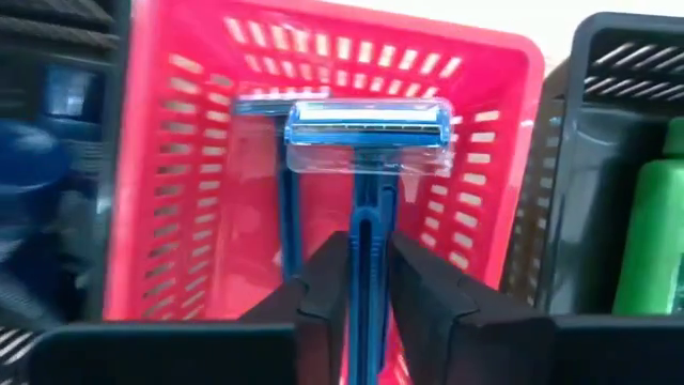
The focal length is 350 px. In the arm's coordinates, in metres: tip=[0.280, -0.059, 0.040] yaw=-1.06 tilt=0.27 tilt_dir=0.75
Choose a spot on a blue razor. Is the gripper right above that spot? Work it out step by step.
Blue razor: pixel (366, 215)
Where the gripper would land: (374, 250)
Offset right in the picture ≈ -0.002 m
Offset up in the picture ≈ 0.013 m
Picture right, in the arm's axes = (cos(yaw), sin(yaw)) = (cos(-1.06), sin(-1.06)) = (0.489, -0.872)
Picture up, in the arm's axes = (-sin(yaw), cos(yaw)) = (0.872, 0.489)
Move = offset right × picture right + offset up × picture up = -0.002 × (0.489, -0.872) + 0.013 × (0.872, 0.489) = (0.010, 0.008) m
Goal = tip + move = (0.280, -0.059) + (0.010, 0.008) = (0.290, -0.051) m
Length of the move = √(0.010² + 0.008²) = 0.013 m
Lined up (within 0.02 m)? 0.013 < 0.02, so yes
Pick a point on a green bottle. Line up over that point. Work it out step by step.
Green bottle: pixel (654, 229)
Where the gripper would land: (374, 250)
Offset right in the picture ≈ 0.114 m
Offset up in the picture ≈ 0.000 m
Picture right, in the arm's axes = (cos(yaw), sin(yaw)) = (cos(-1.06), sin(-1.06)) = (0.489, -0.872)
Picture up, in the arm's axes = (-sin(yaw), cos(yaw)) = (0.872, 0.489)
Move = offset right × picture right + offset up × picture up = 0.114 × (0.489, -0.872) + 0.000 × (0.872, 0.489) = (0.056, -0.099) m
Goal = tip + move = (0.280, -0.059) + (0.056, -0.099) = (0.336, -0.158) m
Length of the move = √(0.056² + (-0.099)²) = 0.114 m
Lined up before the move (within 0.02 m)? 0.114 ≥ 0.02, so no
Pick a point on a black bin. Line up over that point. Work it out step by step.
Black bin: pixel (599, 160)
Where the gripper would land: (374, 250)
Offset right in the picture ≈ 0.102 m
Offset up in the picture ≈ 0.027 m
Picture right, in the arm's axes = (cos(yaw), sin(yaw)) = (cos(-1.06), sin(-1.06)) = (0.489, -0.872)
Picture up, in the arm's axes = (-sin(yaw), cos(yaw)) = (0.872, 0.489)
Move = offset right × picture right + offset up × picture up = 0.102 × (0.489, -0.872) + 0.027 × (0.872, 0.489) = (0.073, -0.076) m
Goal = tip + move = (0.280, -0.059) + (0.073, -0.076) = (0.353, -0.135) m
Length of the move = √(0.073² + (-0.076)²) = 0.105 m
Lined up before the move (within 0.02 m)? 0.105 ≥ 0.02, so no
